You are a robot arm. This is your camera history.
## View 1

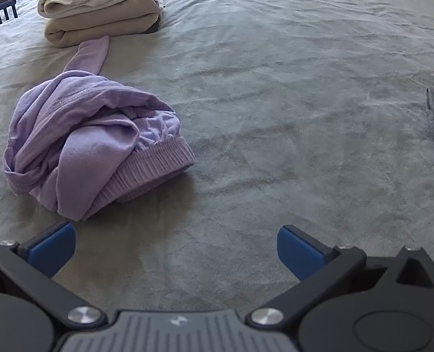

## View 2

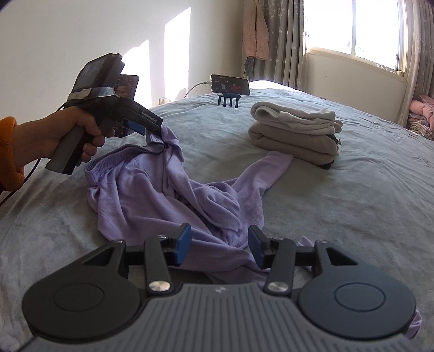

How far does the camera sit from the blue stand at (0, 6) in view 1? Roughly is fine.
22 in or so.
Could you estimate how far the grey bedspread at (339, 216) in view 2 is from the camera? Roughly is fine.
About 10 in.
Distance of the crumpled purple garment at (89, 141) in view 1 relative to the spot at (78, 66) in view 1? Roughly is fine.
They're about 8 in apart.
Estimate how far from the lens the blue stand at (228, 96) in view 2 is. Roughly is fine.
Close to 29 in.
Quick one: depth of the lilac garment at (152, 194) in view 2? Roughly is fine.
Maybe 9 in.
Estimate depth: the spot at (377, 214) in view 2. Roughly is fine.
Estimated at 10 in.
